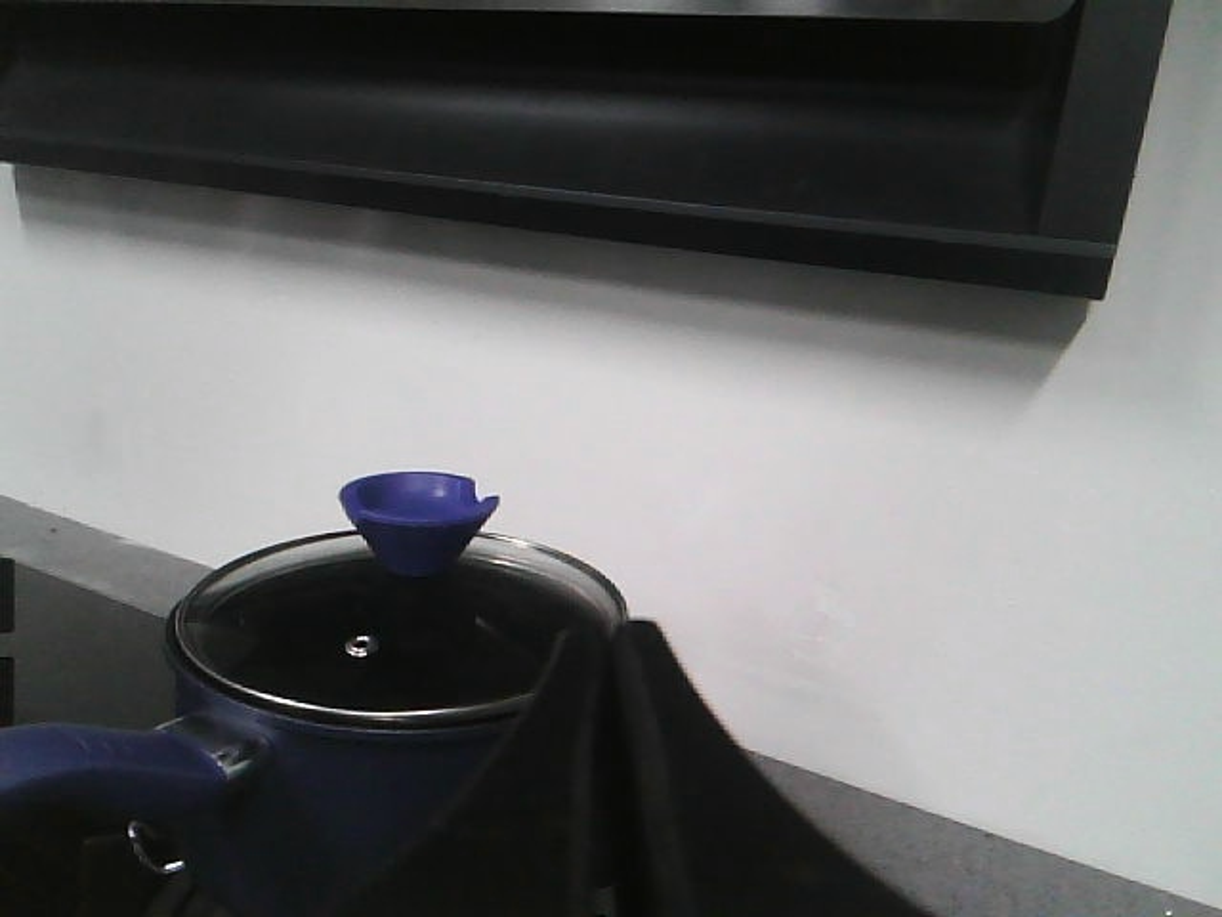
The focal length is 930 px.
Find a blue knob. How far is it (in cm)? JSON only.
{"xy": [417, 518], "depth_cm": 37.7}
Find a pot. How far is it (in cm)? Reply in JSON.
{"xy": [327, 805], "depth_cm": 29.5}
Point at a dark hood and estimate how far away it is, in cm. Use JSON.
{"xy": [575, 115], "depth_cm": 56.6}
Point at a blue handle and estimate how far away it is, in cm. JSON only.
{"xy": [96, 767], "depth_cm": 25.0}
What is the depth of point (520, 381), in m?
0.642
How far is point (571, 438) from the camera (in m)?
0.632
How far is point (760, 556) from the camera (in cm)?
58.8
